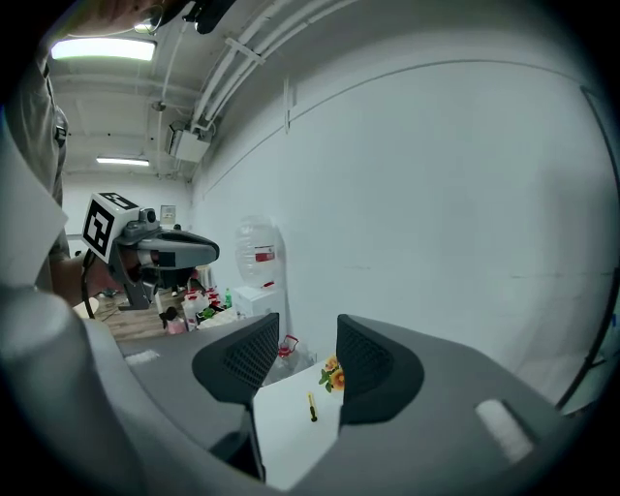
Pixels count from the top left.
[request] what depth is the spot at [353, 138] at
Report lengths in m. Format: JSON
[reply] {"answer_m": 0.661}
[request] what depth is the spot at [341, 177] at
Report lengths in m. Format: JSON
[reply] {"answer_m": 0.730}
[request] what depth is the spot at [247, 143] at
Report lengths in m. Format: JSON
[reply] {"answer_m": 1.373}
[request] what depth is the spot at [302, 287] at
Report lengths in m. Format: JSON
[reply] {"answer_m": 0.948}
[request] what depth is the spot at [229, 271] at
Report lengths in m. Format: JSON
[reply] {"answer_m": 1.772}
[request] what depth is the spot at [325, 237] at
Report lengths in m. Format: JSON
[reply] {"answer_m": 0.818}
